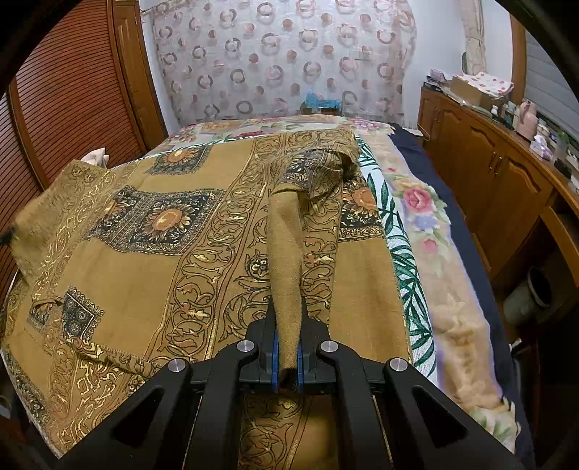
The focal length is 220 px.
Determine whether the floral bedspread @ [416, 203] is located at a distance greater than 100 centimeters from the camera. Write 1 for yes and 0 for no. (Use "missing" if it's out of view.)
0

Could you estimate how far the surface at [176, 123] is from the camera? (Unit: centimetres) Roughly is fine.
186 centimeters.

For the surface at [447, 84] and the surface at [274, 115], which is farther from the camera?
The surface at [274, 115].

